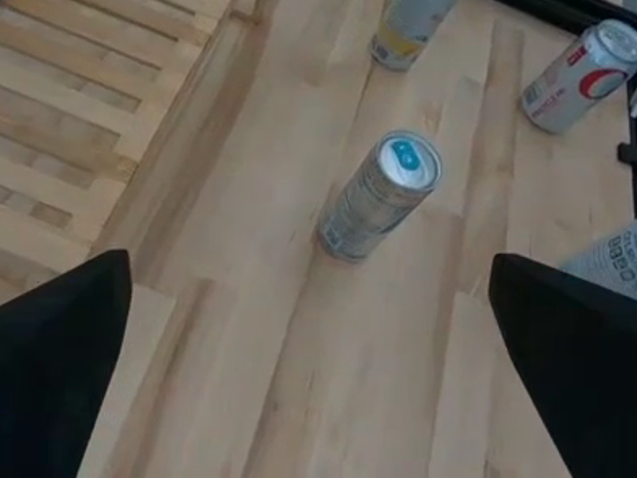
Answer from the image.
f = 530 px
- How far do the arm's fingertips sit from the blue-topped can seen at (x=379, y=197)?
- Roughly 27.9 centimetres
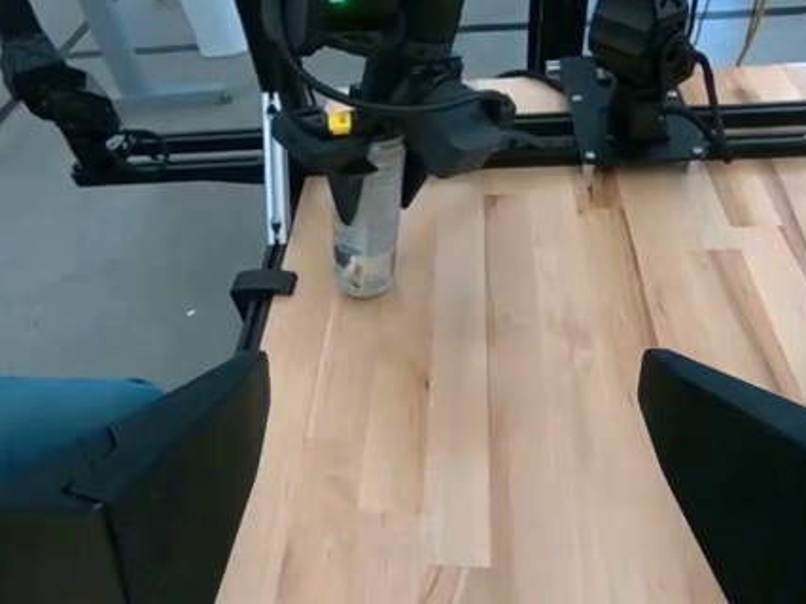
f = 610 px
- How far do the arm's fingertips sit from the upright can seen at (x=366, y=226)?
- Roughly 37.9 centimetres
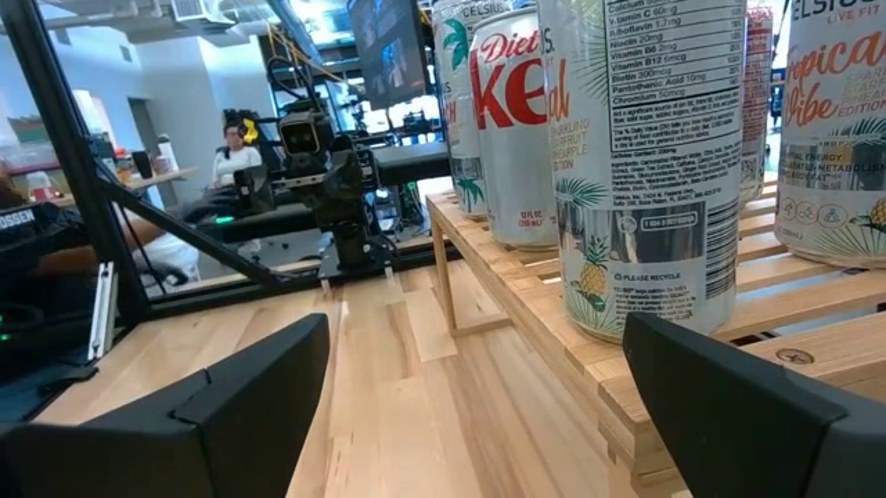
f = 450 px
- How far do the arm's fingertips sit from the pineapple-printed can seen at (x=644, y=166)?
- Roughly 6.5 centimetres
